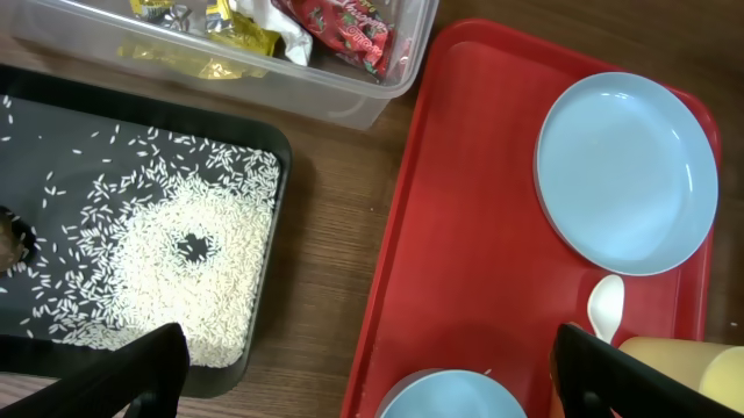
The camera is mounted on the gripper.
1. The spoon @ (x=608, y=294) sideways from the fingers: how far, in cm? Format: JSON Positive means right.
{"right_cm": 20.5}
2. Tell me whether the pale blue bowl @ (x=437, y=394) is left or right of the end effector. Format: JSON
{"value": "right"}
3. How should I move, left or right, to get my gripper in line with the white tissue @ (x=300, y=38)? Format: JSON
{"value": "left"}
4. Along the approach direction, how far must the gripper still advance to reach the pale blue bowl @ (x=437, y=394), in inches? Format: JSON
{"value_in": 5.1}
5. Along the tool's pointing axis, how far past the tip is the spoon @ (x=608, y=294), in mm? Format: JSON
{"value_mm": 189}
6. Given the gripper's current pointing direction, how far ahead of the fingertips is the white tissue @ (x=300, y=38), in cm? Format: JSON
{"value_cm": 25.1}
